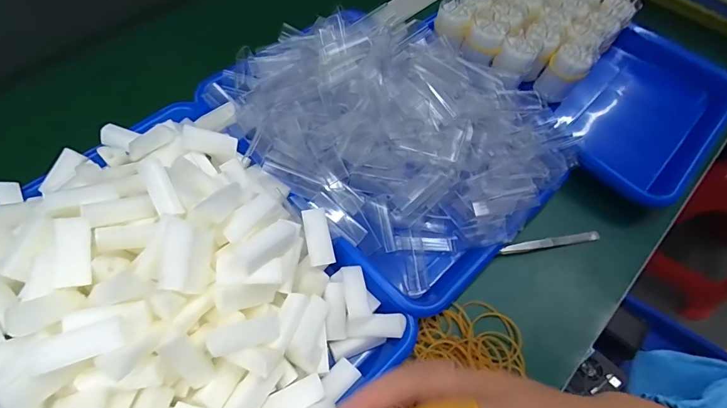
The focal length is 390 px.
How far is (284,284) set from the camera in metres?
0.29

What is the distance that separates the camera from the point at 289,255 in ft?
0.95

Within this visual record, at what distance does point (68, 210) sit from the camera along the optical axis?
0.859 feet

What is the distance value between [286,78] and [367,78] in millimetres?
82

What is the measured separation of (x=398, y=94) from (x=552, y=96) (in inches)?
8.38

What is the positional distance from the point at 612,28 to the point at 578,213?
0.23 metres

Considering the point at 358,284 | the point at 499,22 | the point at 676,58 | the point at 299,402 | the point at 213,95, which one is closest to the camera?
the point at 299,402

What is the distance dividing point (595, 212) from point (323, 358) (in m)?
0.33

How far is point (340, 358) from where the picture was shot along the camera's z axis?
0.30m

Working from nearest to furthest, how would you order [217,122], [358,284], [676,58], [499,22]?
[358,284] → [217,122] → [499,22] → [676,58]

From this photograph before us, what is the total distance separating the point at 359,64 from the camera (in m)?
0.40

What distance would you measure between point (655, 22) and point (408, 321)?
780mm

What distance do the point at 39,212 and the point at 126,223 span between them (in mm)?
55

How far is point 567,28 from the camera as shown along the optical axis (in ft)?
1.57

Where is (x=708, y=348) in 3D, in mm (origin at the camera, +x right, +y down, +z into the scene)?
(533, 225, 639)

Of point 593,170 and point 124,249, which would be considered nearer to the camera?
point 124,249

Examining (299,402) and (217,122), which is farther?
(217,122)

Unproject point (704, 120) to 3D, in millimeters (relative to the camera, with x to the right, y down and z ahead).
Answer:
(414, -100, 513)

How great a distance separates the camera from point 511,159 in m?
0.39

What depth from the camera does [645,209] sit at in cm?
41.7

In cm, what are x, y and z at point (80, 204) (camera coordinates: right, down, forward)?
(-20.0, 0.1, 26.2)

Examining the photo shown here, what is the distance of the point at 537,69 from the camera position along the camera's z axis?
490 millimetres

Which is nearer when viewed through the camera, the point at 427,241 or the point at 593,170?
the point at 427,241
